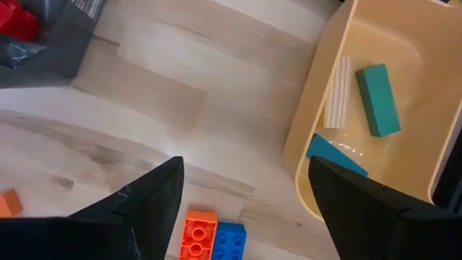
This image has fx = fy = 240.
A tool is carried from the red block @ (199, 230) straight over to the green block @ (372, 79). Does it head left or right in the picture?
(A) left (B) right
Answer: B
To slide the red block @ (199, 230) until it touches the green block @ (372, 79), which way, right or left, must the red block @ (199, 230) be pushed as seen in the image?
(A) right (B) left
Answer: A
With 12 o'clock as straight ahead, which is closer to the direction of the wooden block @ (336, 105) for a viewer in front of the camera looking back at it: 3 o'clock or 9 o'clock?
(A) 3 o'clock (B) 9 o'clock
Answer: B
